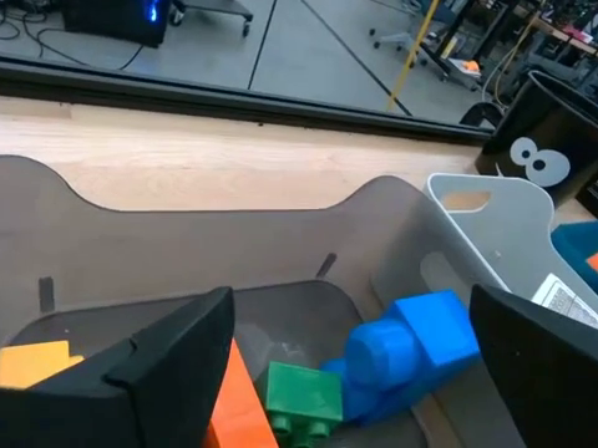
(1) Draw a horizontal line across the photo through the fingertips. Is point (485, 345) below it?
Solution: yes
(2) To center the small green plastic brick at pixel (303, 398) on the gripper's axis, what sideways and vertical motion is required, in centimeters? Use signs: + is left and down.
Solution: (1.4, 6.7)
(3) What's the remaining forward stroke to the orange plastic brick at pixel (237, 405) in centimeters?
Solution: 2.0
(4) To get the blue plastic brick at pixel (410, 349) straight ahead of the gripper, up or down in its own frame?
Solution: down
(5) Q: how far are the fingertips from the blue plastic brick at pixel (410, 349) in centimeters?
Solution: 7.1
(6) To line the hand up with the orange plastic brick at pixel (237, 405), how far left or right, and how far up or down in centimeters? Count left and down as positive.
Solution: (3.8, 5.6)
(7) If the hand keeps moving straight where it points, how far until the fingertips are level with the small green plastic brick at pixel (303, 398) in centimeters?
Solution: 3.5
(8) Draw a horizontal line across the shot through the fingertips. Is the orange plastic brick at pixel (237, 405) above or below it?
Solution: below
